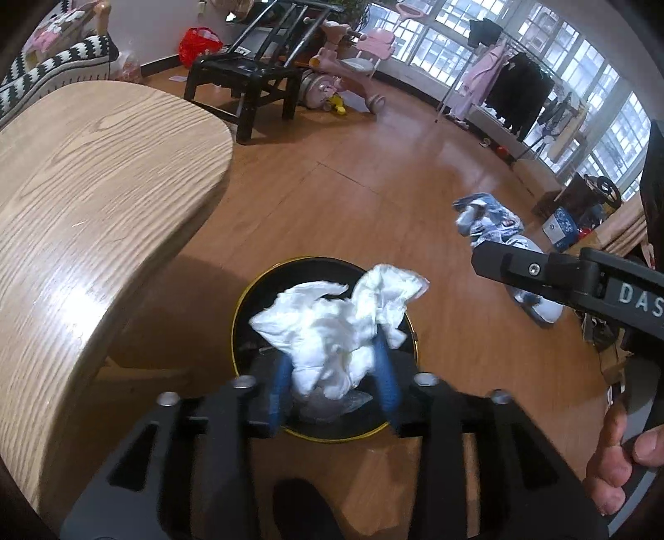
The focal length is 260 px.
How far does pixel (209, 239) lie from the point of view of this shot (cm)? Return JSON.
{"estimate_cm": 60.0}

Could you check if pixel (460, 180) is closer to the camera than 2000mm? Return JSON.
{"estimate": true}

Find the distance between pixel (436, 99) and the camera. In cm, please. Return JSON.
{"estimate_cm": 234.7}

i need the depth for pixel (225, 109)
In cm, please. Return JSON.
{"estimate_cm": 96.1}

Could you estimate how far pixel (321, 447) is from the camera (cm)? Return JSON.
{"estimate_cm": 43.1}

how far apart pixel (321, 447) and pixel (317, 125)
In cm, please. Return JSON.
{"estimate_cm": 126.6}

